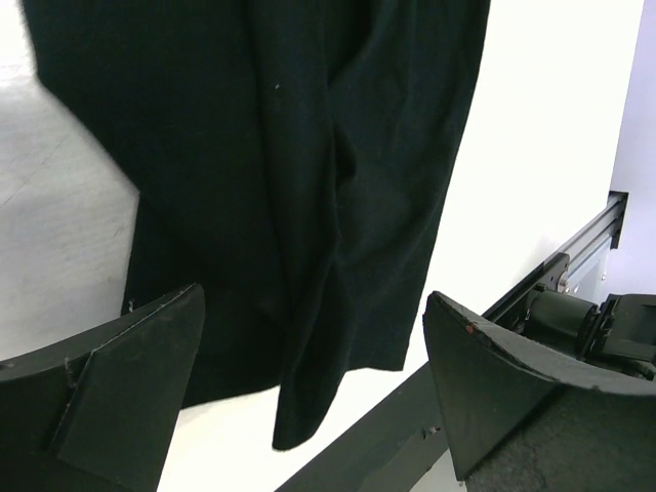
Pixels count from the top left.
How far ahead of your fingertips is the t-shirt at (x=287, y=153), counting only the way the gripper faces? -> 6.2 centimeters along the approach axis.
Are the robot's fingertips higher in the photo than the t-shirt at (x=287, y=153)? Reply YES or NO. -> NO.
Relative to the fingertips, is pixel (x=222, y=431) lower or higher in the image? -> In the image, pixel (x=222, y=431) appears lower than the fingertips.
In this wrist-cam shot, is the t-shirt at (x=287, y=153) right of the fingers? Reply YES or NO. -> NO.
